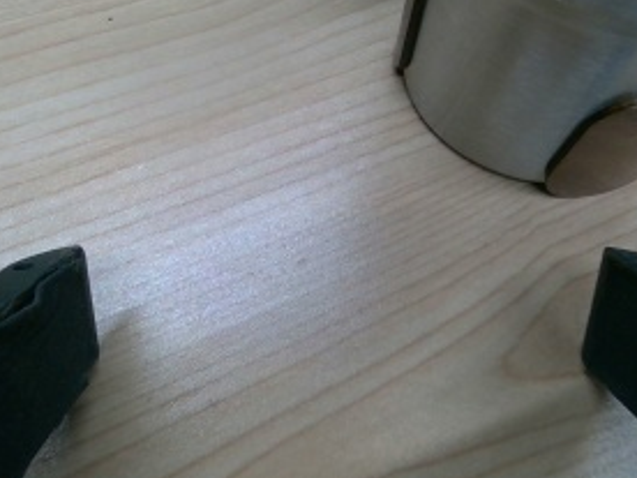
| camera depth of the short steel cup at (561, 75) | 89 mm |
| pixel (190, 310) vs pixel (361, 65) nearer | pixel (190, 310) |
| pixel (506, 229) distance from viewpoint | 111 mm |
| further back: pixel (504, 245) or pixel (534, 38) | pixel (504, 245) |
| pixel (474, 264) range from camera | 107 mm |
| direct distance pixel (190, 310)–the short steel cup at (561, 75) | 81 mm |
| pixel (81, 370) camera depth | 84 mm |
